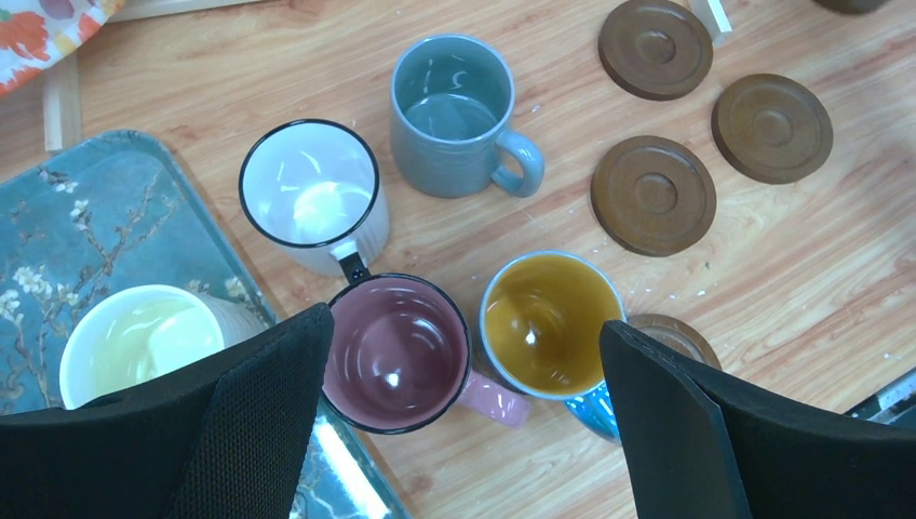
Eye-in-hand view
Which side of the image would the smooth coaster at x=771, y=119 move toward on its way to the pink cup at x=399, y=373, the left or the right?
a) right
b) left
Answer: b)
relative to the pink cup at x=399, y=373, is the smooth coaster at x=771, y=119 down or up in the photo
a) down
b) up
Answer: b)
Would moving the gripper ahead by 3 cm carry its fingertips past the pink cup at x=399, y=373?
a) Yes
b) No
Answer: b)
